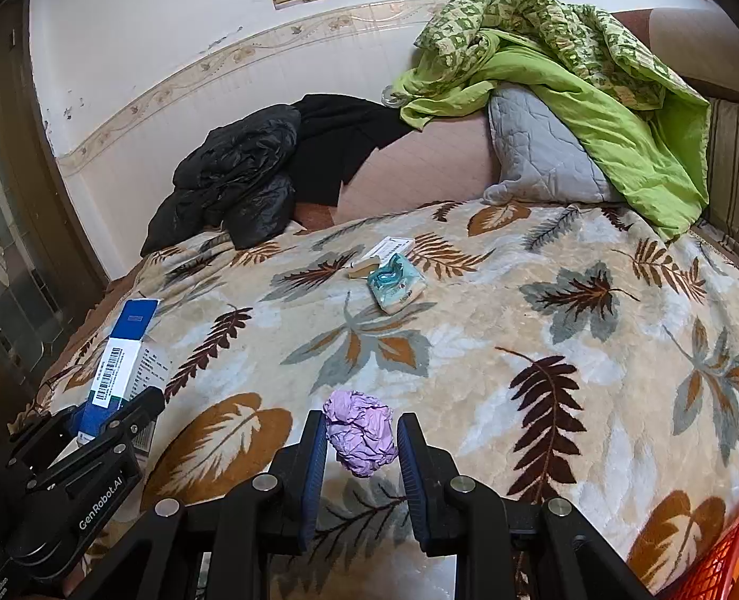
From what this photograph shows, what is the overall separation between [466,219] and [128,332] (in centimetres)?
53.4

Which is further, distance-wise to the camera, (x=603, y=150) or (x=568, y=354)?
(x=603, y=150)

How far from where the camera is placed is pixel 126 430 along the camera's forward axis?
129 mm

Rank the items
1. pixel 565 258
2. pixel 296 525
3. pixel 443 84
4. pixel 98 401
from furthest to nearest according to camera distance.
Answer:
pixel 443 84, pixel 565 258, pixel 98 401, pixel 296 525

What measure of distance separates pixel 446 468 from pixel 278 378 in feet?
0.833

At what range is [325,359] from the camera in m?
0.320

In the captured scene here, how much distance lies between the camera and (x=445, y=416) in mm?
229

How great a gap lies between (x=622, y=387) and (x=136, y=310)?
0.372 meters

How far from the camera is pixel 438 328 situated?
325 mm

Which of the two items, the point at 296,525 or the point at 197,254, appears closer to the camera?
the point at 296,525

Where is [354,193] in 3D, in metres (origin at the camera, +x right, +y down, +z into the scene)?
(-0.032, -0.237, 0.700)

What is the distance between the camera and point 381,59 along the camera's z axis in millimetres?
782

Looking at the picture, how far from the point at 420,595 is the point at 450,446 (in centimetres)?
10.6

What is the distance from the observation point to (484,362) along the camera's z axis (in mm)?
269

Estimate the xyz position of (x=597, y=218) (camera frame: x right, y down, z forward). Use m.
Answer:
(0.408, -0.159, 0.471)

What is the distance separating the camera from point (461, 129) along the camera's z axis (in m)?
0.662

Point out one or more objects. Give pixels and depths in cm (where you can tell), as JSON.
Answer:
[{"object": "teal packet", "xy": [396, 287], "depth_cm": 36.0}, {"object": "small white box", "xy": [392, 247]}, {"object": "red mesh basket", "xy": [726, 580]}, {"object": "leaf-print blanket", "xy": [524, 342], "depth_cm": 27.8}, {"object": "blue-and-white box", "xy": [121, 358], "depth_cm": 16.3}, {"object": "crumpled purple wad", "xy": [360, 440], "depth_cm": 11.1}]

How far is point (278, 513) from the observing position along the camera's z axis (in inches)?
2.67
